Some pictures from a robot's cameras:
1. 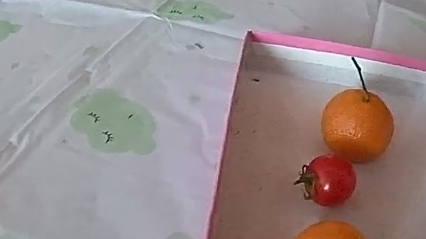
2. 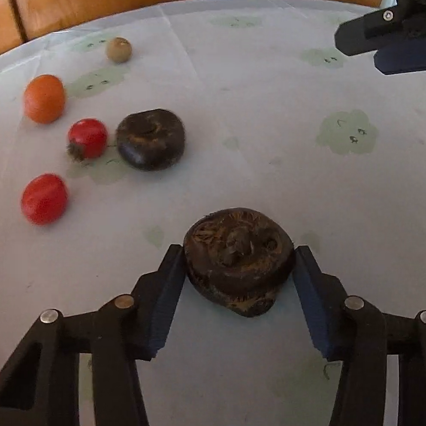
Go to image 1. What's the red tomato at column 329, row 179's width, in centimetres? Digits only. 2.8
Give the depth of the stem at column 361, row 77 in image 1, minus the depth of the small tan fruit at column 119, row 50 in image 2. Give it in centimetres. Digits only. 7.7
